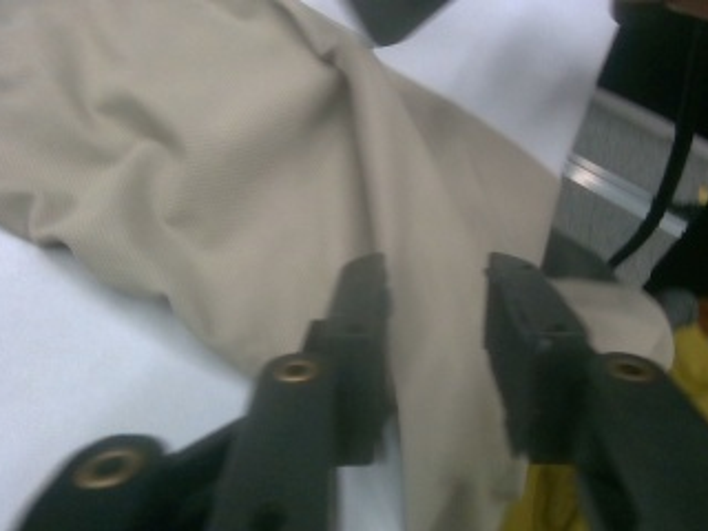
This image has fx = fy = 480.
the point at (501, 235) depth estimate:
0.185 meters
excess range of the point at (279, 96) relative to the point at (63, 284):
0.023 meters
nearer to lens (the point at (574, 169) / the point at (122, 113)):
the point at (122, 113)
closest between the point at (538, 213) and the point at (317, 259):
the point at (317, 259)
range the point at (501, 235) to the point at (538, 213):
0.027 meters
